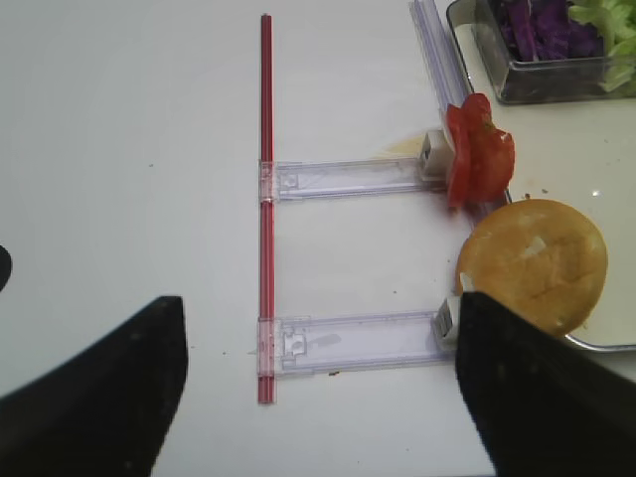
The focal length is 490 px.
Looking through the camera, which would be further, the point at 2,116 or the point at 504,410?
the point at 2,116

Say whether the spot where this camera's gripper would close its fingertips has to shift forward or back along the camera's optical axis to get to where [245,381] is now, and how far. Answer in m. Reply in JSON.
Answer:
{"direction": "forward", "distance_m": 0.200}

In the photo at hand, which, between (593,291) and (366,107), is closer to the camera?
(593,291)

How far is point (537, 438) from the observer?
82 mm

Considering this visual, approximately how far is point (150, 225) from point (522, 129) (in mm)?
325

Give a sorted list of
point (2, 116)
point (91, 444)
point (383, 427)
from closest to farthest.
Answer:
1. point (91, 444)
2. point (383, 427)
3. point (2, 116)

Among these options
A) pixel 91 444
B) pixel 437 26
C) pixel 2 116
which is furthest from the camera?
pixel 437 26

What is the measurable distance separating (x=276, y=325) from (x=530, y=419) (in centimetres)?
26.7

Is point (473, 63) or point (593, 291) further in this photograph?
point (473, 63)

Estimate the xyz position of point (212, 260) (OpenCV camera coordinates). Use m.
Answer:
(-0.081, 0.034, 0.369)

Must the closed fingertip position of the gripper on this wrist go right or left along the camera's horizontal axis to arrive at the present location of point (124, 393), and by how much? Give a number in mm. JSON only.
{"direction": "left", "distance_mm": 35}

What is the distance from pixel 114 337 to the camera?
9.4 cm

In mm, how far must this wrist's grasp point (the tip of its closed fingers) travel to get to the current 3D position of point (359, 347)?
220

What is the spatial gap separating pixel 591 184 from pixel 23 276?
17.60 inches

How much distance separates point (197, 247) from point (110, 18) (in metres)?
0.315

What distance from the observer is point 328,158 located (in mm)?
420

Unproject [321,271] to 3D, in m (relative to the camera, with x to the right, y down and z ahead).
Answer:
(0.002, 0.042, 0.362)

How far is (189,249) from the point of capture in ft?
1.231

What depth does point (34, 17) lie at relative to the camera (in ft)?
1.766

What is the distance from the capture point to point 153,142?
43.5 cm

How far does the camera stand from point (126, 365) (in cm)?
8.8

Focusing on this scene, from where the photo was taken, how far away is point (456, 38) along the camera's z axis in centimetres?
46.9

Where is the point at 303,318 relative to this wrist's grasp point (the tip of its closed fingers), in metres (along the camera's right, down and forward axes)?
(-0.012, 0.045, 0.221)

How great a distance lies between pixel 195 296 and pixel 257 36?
0.292m

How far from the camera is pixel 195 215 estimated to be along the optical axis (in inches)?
15.44

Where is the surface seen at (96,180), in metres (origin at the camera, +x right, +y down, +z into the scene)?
(-0.188, -0.030, 0.413)

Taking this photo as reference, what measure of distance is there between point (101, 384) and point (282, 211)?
315mm
